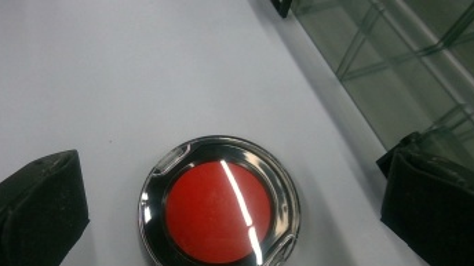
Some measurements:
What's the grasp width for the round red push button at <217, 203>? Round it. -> 4 centimetres.
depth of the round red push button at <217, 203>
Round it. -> 12 centimetres.
